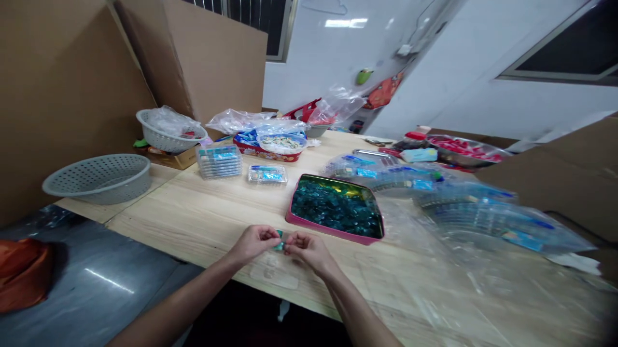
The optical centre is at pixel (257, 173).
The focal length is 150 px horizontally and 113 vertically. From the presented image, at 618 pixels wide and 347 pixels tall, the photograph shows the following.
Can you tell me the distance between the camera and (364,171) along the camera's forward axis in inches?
20.85

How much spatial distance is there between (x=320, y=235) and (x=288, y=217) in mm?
105

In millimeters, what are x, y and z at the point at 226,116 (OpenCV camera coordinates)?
(-154, -375, 745)

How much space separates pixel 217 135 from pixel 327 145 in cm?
64.3

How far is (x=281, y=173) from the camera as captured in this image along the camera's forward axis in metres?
0.601

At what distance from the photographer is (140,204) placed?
0.464 m

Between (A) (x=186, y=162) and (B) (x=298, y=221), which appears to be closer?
(B) (x=298, y=221)

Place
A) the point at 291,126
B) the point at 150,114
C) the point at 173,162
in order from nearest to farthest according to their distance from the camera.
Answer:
the point at 150,114, the point at 173,162, the point at 291,126

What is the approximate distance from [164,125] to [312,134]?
802mm

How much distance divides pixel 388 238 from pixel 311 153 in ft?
1.783

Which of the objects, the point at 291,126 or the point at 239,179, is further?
the point at 291,126

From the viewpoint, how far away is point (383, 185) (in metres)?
0.515

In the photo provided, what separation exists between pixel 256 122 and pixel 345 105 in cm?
53.5

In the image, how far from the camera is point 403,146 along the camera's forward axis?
2.963 ft

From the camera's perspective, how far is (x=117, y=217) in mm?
424

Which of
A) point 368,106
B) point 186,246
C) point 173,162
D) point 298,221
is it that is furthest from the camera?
point 368,106

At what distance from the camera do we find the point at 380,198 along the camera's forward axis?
501 mm

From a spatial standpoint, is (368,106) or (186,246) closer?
(186,246)

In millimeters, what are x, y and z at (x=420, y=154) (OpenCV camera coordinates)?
(839, -130, 774)

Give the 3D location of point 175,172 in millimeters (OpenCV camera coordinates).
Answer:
(-330, -3, 604)

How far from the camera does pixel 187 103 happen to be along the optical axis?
2.027ft

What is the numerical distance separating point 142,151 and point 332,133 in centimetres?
112.1

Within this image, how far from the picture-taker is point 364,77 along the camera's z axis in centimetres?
146.1
